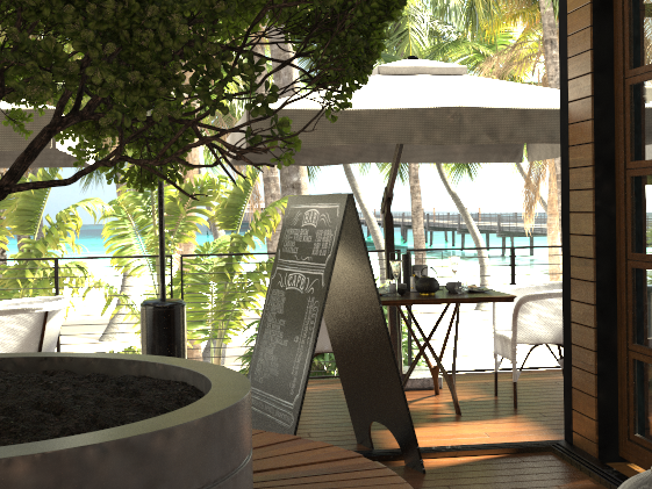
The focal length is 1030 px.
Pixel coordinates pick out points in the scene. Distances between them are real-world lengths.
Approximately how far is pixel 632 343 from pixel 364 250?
1.42 m

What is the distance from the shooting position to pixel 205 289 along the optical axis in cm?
1362

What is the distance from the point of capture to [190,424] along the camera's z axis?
2327 mm

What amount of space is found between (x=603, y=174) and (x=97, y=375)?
2975mm

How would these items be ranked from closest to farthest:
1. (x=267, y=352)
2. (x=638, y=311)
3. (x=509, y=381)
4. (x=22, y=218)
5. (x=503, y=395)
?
(x=638, y=311) → (x=267, y=352) → (x=503, y=395) → (x=509, y=381) → (x=22, y=218)

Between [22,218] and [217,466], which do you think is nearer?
[217,466]

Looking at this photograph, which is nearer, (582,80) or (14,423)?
(14,423)

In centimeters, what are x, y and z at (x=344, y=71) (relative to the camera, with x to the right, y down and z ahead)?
(4, -40, 240)

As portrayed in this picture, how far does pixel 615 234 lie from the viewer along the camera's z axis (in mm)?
5203

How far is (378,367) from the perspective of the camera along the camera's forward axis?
17.1 feet

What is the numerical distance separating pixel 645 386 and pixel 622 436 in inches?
14.3

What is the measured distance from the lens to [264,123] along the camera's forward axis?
5554mm

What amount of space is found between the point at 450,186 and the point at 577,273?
1304 inches

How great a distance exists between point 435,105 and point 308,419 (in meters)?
2.14

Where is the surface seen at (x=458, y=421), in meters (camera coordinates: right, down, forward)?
(0.81, 1.08, 6.34)

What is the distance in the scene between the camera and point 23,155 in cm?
259

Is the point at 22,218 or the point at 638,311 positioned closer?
the point at 638,311

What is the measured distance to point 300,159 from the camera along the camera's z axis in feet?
26.2

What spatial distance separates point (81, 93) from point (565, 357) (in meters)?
3.58

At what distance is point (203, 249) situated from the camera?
14.5 meters

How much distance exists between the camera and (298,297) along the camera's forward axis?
203 inches

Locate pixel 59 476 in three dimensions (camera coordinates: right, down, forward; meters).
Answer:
(-0.53, 0.46, 2.07)

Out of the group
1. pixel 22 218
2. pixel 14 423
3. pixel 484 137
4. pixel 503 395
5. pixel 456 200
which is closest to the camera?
pixel 14 423
